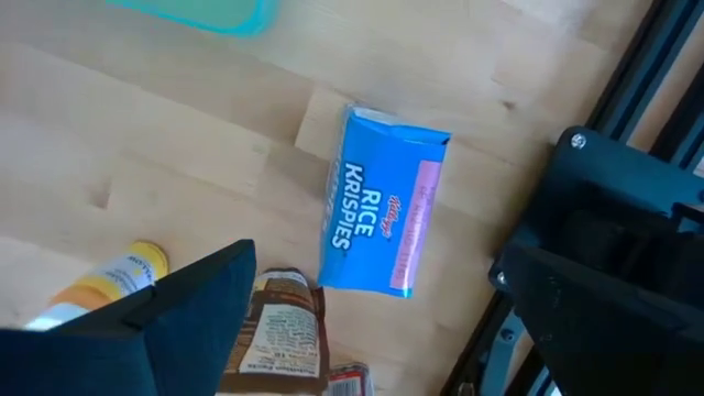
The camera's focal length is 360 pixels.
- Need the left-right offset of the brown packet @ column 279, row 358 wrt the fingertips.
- Left 0.048 m
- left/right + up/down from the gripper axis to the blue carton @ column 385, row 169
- Right 0.002 m, then up 0.018 m
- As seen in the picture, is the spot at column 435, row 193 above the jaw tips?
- Yes
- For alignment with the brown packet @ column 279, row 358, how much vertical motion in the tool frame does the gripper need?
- Down 0.093 m
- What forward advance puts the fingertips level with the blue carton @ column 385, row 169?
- Roughly 0.031 m
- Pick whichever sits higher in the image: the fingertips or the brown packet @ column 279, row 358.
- The fingertips
